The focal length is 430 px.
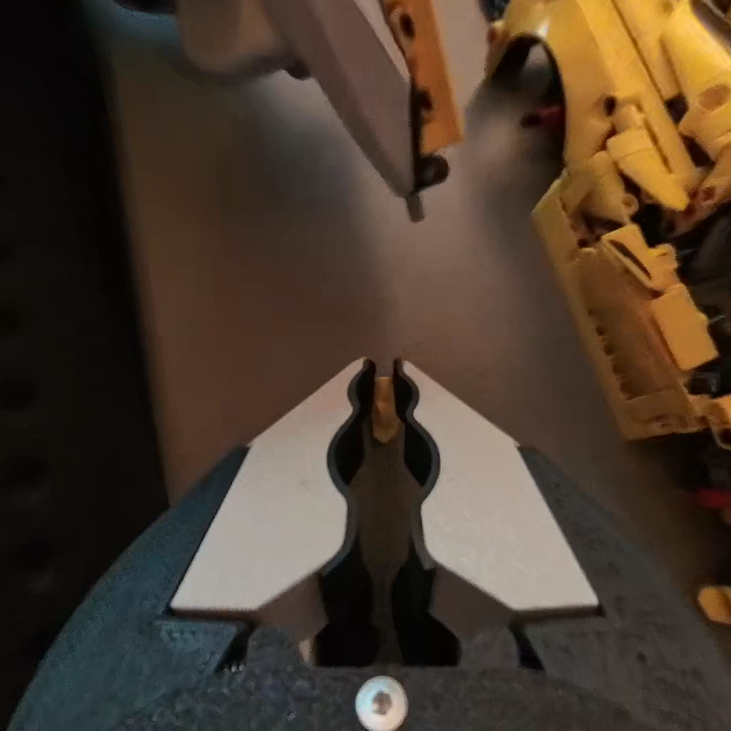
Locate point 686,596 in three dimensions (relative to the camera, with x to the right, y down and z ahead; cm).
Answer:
(11.8, 8.6, 14.1)

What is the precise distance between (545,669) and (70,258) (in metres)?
0.157

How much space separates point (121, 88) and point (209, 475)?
16.4 cm

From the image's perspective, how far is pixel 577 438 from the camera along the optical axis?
0.157 meters

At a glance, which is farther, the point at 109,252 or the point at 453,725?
the point at 109,252

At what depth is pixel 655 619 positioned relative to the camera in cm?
5.6

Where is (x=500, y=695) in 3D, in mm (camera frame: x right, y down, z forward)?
(16, 39, 45)

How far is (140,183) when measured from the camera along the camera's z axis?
16.7cm

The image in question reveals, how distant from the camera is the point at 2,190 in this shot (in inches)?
5.45

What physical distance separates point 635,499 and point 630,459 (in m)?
0.015

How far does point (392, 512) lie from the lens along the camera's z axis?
14.0 centimetres

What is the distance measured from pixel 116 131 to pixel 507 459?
0.180 m

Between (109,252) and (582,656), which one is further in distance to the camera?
(109,252)

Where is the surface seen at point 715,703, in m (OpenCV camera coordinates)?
(0.043, 0.042, 0.046)

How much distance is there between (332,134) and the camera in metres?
0.185

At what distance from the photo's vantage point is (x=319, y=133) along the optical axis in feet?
0.604

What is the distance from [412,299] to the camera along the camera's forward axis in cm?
16.6

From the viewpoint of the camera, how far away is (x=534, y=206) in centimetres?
18.7

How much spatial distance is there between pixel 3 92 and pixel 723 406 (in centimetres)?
23.8

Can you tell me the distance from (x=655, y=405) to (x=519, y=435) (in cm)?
4.6
